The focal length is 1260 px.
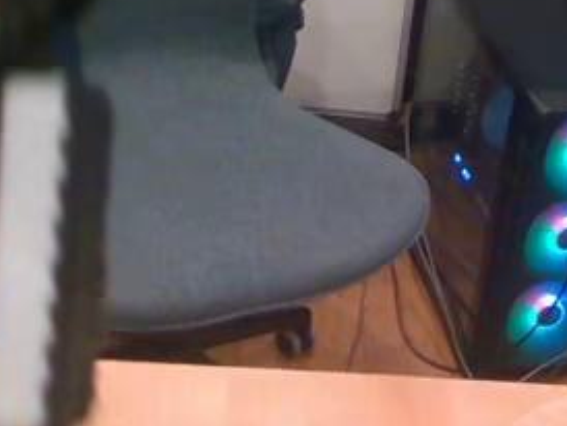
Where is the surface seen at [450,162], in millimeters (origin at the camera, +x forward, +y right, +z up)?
(2124, 280, 87)

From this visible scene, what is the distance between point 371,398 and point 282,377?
0.052 metres

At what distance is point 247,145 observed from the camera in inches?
58.25

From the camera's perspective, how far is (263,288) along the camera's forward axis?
4.204 ft

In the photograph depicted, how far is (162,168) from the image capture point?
4.665 ft

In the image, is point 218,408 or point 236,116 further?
point 236,116

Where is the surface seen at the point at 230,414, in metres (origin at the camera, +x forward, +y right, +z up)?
(0.685, -0.029, -0.109)

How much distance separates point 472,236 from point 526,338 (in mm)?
187

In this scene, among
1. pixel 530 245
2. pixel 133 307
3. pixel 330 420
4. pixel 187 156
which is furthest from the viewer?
pixel 530 245

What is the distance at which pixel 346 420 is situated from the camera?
0.686 metres

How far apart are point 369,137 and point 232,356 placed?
591 millimetres

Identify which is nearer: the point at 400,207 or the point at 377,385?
the point at 377,385

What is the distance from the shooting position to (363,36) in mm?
2324

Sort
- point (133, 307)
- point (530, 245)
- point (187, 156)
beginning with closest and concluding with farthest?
point (133, 307) → point (187, 156) → point (530, 245)

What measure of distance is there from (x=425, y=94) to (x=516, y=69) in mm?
503

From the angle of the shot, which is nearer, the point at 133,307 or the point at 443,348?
the point at 133,307

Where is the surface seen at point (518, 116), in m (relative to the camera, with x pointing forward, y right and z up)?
(1.741, 0.325, 0.134)

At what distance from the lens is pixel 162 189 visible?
4.549 ft

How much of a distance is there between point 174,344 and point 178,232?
0.509 feet

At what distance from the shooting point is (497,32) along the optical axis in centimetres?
184.5

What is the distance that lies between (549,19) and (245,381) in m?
1.317

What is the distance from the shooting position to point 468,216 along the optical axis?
79.25 inches

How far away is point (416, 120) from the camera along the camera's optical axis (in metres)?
2.288
